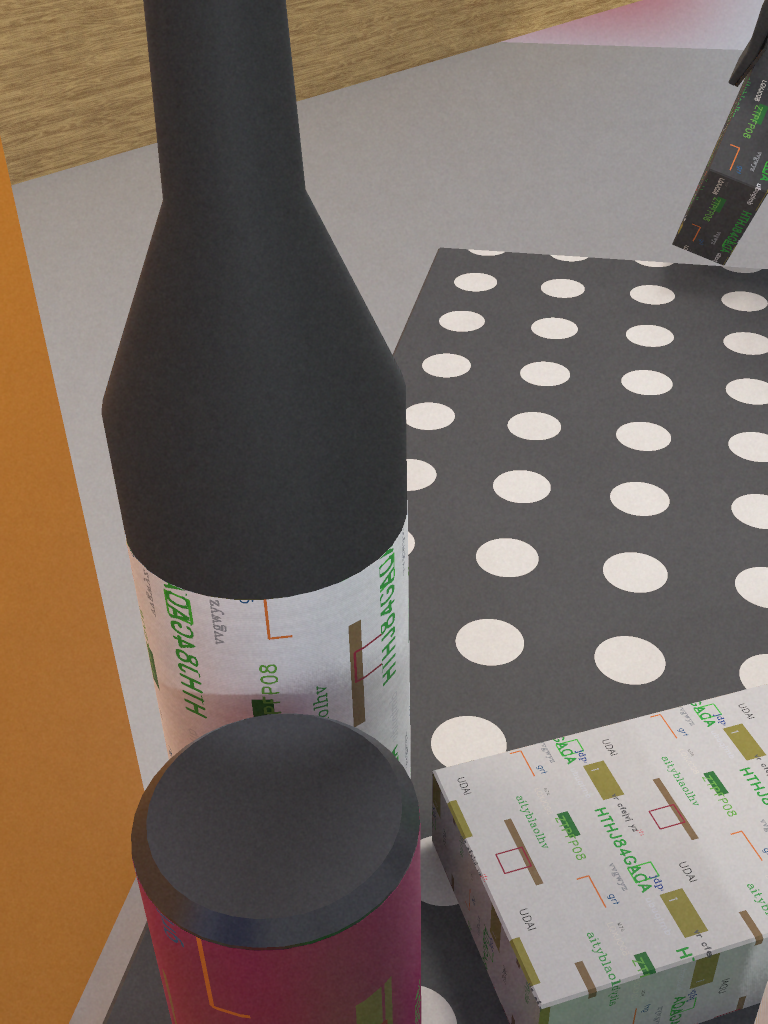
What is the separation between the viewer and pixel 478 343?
698 mm

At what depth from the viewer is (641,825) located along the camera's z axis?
14.11 inches

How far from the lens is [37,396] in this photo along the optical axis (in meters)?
0.95

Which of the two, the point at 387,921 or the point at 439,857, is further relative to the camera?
the point at 439,857

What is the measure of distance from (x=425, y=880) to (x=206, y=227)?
0.790ft

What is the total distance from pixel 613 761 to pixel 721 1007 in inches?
3.12

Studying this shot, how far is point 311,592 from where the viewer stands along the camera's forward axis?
28.0 centimetres

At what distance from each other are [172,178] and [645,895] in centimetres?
24.1

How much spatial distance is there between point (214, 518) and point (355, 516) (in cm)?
3.4

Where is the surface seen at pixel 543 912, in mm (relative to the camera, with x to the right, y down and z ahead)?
(47, 117, 334)

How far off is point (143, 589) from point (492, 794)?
0.14m

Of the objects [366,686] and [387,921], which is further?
[366,686]

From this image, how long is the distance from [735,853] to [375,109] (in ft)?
11.40

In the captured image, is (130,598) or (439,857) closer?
(439,857)

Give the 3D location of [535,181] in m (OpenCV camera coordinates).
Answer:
(0.400, -0.872, 3.016)

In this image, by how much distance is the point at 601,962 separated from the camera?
32.1 centimetres

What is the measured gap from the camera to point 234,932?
0.777ft

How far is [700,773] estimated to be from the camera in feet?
1.23

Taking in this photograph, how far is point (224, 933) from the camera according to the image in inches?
9.34

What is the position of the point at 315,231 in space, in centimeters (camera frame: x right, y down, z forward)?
(-1.5, -6.3, 25.6)

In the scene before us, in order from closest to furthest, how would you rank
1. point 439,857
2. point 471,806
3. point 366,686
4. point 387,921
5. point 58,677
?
point 387,921 → point 366,686 → point 471,806 → point 439,857 → point 58,677

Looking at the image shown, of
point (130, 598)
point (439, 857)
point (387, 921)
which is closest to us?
point (387, 921)

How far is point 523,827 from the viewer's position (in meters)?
0.36
